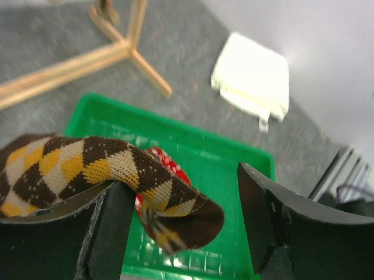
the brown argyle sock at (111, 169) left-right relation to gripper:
left
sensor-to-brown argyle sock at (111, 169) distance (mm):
109
